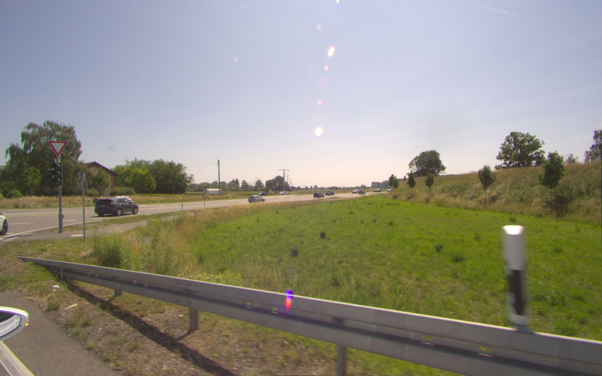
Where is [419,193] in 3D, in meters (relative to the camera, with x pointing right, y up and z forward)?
(26.74, -0.03, 69.41)

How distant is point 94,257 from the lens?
9.20 m

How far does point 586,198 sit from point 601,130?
61.3 metres

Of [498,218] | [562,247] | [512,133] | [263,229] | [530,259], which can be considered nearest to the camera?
[530,259]

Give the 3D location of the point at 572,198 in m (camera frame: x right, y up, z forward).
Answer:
(27.98, -0.45, 31.70)

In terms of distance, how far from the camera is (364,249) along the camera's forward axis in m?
17.2

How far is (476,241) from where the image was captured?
761 inches

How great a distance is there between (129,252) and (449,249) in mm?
14796

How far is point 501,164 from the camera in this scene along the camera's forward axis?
64.5 m

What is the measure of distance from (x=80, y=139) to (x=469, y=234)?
248ft

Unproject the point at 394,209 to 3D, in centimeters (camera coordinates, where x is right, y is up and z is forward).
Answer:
(1420, -235, 4707)

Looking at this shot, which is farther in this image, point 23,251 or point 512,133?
point 512,133

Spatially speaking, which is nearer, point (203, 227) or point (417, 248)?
point (417, 248)

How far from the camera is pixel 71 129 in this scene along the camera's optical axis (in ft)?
213

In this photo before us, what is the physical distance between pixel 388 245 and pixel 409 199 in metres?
57.4

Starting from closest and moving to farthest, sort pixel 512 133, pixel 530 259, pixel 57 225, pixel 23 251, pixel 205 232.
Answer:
pixel 23 251 → pixel 530 259 → pixel 57 225 → pixel 205 232 → pixel 512 133

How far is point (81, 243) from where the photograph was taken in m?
11.7

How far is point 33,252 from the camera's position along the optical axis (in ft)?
28.6

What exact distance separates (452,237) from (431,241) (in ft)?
7.48

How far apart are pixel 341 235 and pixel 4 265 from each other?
58.9 ft

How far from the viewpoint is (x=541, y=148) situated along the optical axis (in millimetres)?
60827

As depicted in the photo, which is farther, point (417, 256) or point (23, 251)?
point (417, 256)

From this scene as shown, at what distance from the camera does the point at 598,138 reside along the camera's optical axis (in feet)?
241
